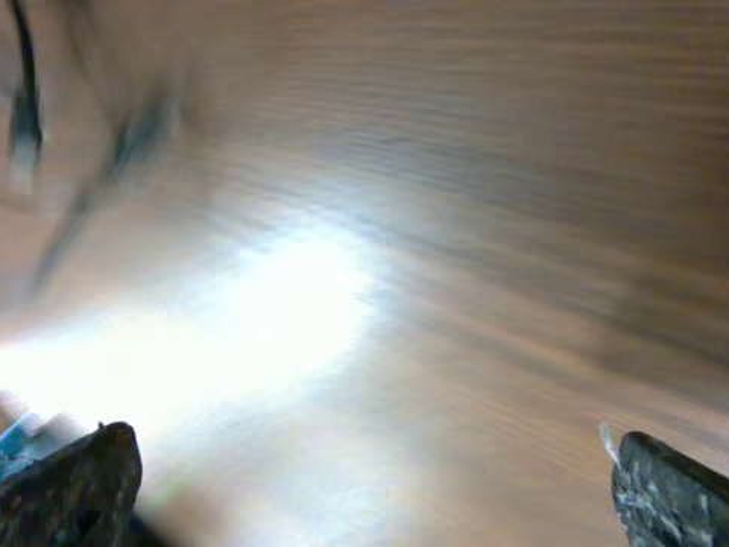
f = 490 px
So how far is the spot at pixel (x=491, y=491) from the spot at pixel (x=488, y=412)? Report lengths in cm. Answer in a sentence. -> The distance of the spot at pixel (x=491, y=491) from the spot at pixel (x=488, y=412) is about 2.8 centimeters.
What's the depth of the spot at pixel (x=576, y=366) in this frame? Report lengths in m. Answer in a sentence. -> The camera sees the spot at pixel (x=576, y=366) at a depth of 0.111 meters.
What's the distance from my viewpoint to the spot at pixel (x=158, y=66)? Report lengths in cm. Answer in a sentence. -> Seen from the camera, the spot at pixel (x=158, y=66) lies at a depth of 16.9 centimeters.
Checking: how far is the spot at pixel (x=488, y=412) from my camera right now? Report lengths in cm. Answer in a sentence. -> In this image, the depth of the spot at pixel (x=488, y=412) is roughly 13.2 centimeters.
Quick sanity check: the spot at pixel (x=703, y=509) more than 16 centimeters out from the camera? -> no
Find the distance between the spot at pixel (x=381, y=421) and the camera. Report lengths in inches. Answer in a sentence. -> The camera sees the spot at pixel (x=381, y=421) at a depth of 6.4 inches.
